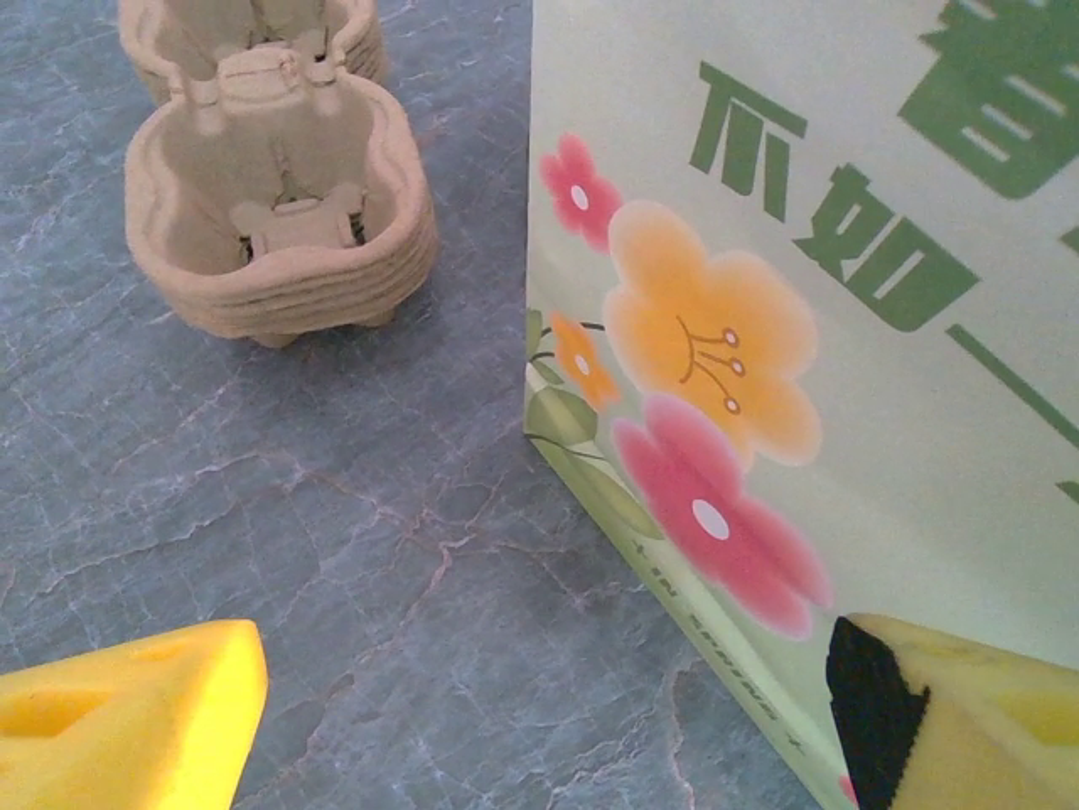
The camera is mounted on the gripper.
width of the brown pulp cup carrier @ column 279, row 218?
About 0.105 m

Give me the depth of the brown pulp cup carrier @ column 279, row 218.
About 0.283 m

